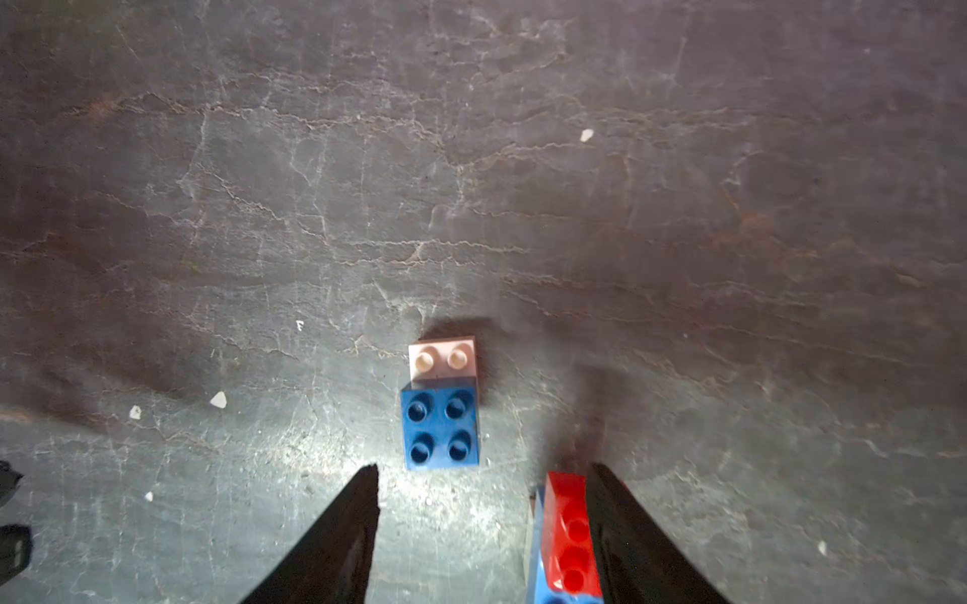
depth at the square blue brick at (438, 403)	15cm
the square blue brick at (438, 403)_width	3cm
